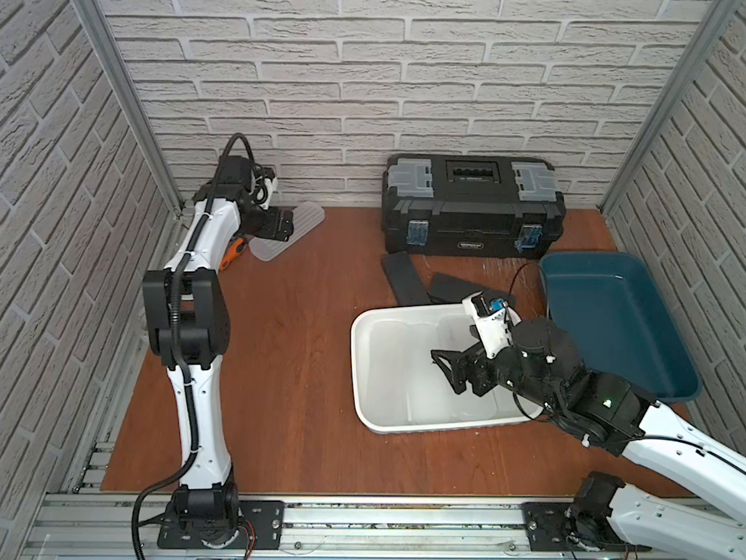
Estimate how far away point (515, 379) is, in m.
0.616
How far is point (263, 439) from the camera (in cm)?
85.3
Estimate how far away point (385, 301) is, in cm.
104.3
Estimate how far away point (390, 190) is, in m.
1.032
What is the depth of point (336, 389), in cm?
91.4
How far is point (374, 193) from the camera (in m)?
1.236
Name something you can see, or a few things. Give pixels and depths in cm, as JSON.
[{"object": "black plastic toolbox", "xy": [444, 205], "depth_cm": 99.4}, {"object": "long black pencil case", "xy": [407, 289], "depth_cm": 104.3}]
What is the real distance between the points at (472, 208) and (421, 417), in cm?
45.4
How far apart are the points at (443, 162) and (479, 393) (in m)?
0.596
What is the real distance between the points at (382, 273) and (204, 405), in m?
0.553
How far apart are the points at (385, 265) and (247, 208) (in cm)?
40.4
